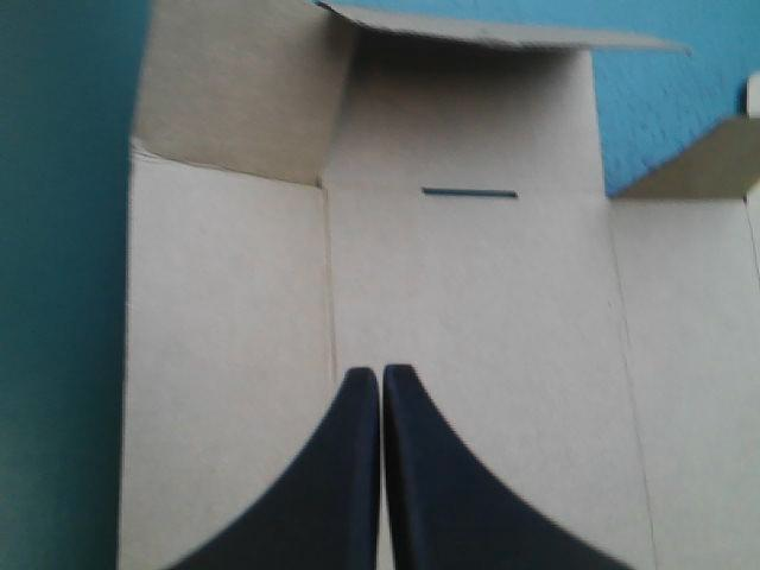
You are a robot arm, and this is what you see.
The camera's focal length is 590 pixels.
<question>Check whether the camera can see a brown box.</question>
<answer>yes</answer>
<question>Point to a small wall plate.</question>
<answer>no small wall plate in this image</answer>
